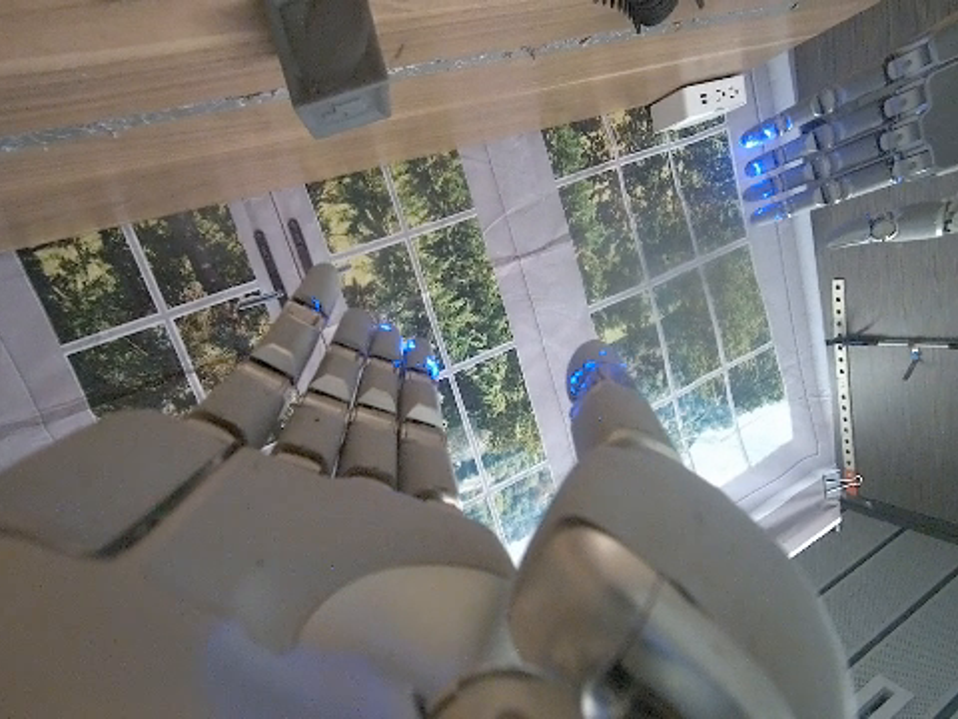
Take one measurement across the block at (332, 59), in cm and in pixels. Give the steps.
Physical span ≈ 5.1 cm
Edges: (285, 72), (379, 47)
Apparent span = sqrt((379 - 285)^2 + (72 - 47)^2) = 97 px
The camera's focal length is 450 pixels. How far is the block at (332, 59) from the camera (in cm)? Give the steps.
Distance = focal length * physical span / apparent span = 450 * 5.1 / 97 = 23.7 cm
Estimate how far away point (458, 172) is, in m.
0.656
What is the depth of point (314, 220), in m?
0.597
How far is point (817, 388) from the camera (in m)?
0.925
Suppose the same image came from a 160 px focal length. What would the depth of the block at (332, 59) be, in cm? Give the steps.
Distance = focal length * physical span / apparent span = 160 * 5.1 / 97 = 8.4 cm
